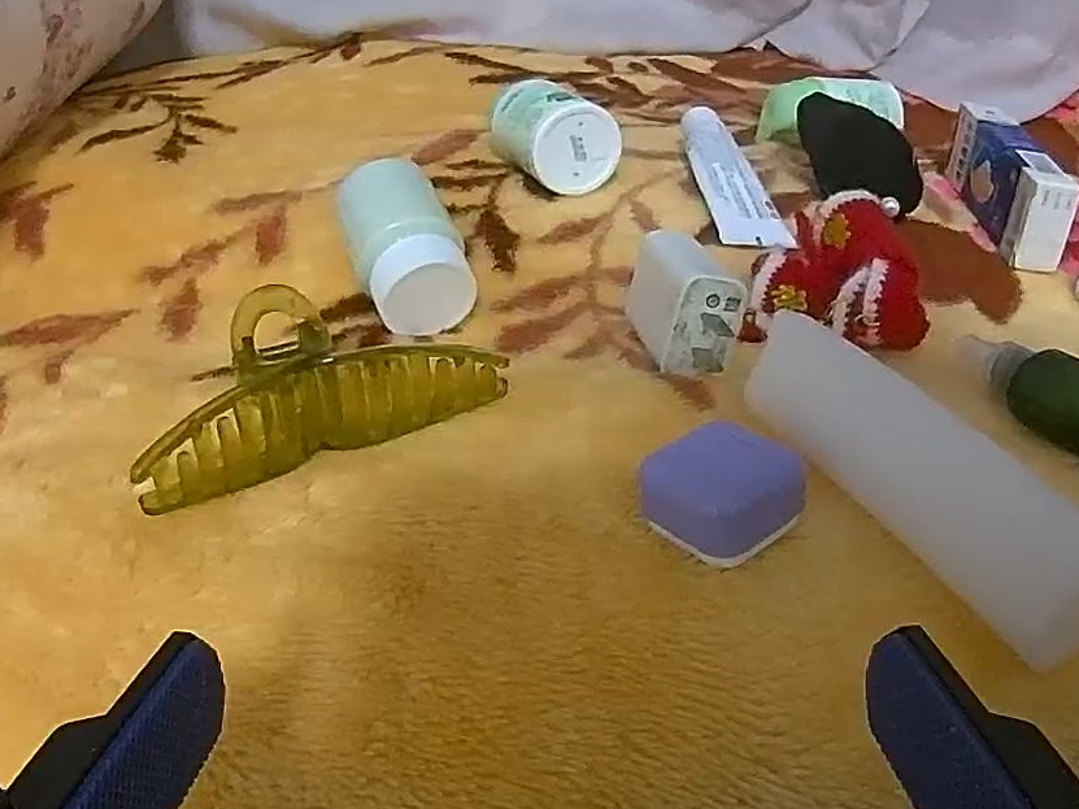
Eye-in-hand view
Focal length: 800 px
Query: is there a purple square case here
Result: yes
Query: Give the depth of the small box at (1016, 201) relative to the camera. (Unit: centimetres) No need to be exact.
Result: About 35 cm.
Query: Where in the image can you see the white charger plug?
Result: (686, 318)
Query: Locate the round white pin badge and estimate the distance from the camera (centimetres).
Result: There isn't a round white pin badge in this view.
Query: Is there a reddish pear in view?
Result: no
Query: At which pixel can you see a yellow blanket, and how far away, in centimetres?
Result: (542, 747), 14 cm
